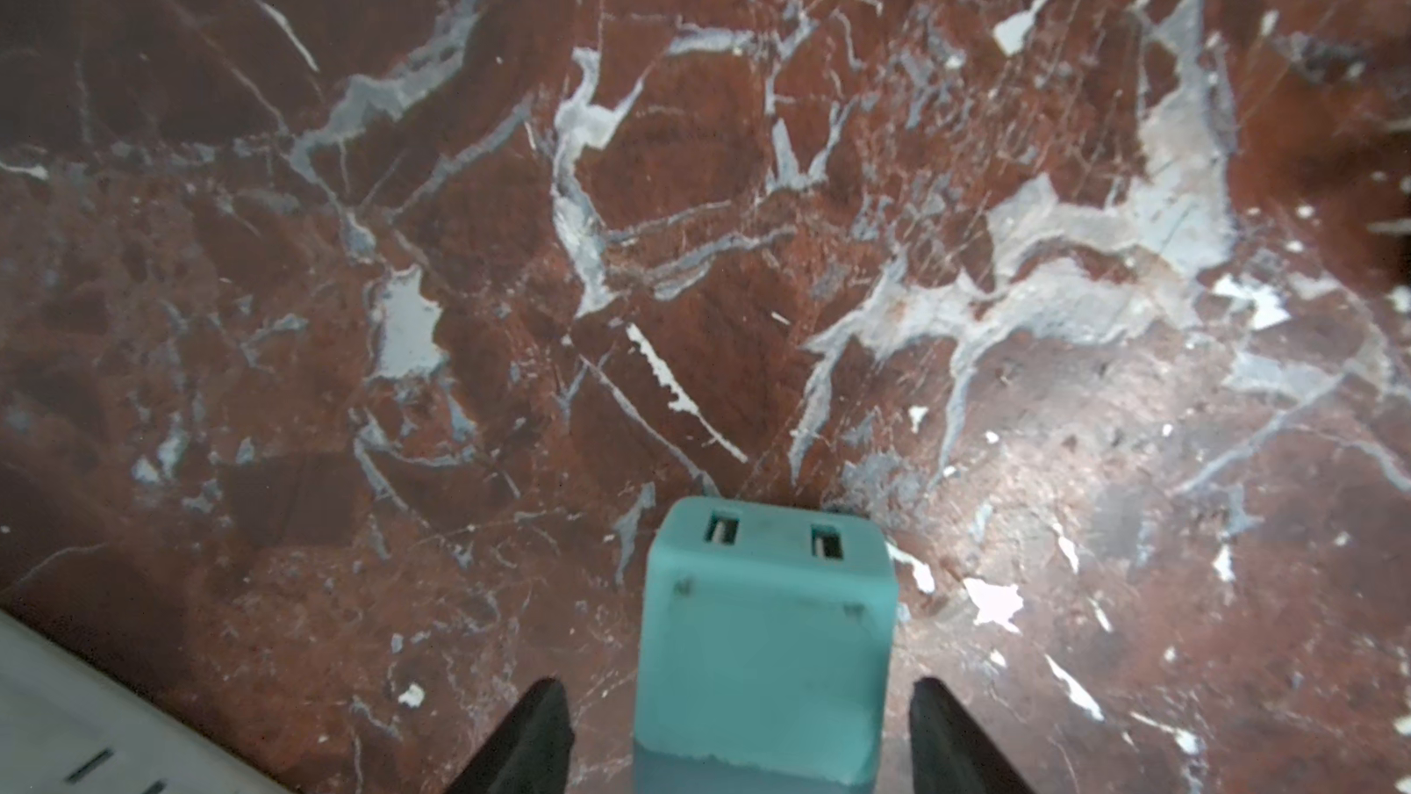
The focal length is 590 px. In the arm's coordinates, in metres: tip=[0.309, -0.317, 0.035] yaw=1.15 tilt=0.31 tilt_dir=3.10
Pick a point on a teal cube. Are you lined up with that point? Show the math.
Teal cube: pixel (769, 586)
Where the gripper would land: (735, 719)
Error right in the image ≈ 0.006 m
Error up in the image ≈ 0.021 m
Image right, in the arm's axes = (cos(yaw), sin(yaw)) = (cos(1.15), sin(1.15)) = (0.408, 0.913)
Image up, in the arm's axes = (-sin(yaw), cos(yaw)) = (-0.913, 0.408)
Move = error right · image right + error up · image up = 0.006 · (0.408, 0.913) + 0.021 · (-0.913, 0.408) = (-0.017, 0.014) m
New position = tip + move = (0.309, -0.317) + (-0.017, 0.014) = (0.292, -0.303) m
Length of the move = √((-0.017)² + 0.014²) = 0.022 m
Lined up (within 0.02 m)? 0.022 ≥ 0.02, so no
